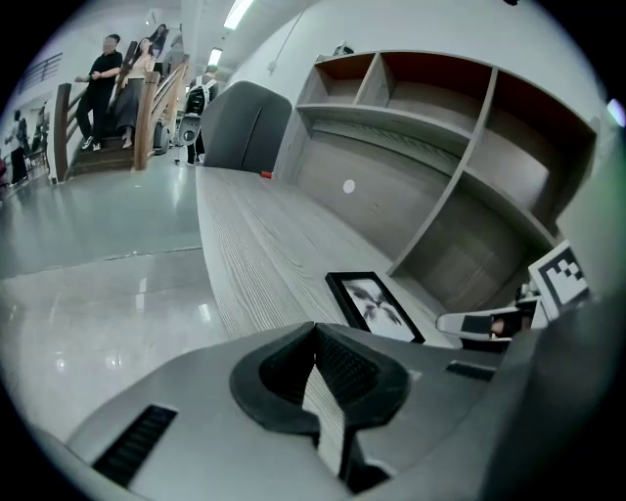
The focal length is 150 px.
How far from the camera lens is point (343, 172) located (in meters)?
0.513

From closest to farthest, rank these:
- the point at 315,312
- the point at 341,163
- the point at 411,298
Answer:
the point at 315,312 → the point at 411,298 → the point at 341,163

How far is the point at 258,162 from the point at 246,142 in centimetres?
13.2

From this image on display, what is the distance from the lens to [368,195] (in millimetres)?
460

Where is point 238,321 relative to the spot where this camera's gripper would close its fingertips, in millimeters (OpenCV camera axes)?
(-82, 19, 23)

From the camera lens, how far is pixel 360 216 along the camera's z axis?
0.494m

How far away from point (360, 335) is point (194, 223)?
4.086 feet

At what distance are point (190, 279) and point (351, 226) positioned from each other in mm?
1004

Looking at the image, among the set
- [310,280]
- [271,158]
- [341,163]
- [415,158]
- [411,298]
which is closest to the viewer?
[310,280]

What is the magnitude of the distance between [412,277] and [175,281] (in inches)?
47.23

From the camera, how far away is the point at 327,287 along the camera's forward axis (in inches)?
8.66

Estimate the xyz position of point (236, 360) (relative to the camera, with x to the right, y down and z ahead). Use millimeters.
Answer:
(-34, 49, 53)

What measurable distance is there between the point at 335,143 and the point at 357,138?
0.112m

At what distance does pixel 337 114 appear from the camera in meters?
0.401

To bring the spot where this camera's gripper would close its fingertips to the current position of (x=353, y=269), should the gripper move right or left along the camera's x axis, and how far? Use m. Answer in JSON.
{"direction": "right", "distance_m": 0.075}

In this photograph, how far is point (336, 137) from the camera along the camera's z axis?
501 mm

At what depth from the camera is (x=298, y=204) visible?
0.479m

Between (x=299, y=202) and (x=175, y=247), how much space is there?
2.431ft

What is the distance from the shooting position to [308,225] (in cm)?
37.3

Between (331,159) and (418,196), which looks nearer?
(418,196)

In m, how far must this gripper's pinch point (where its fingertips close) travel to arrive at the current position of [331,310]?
0.084

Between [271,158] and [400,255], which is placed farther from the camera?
[271,158]

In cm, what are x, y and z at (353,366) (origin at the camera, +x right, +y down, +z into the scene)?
(2.2, 6.1, 6.5)

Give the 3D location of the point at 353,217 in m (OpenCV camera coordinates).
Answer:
(0.152, -0.120, 0.514)

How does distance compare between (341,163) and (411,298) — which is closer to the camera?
(411,298)

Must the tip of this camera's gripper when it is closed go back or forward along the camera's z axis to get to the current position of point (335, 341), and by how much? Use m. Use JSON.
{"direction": "back", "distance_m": 0.029}

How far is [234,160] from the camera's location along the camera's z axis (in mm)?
616
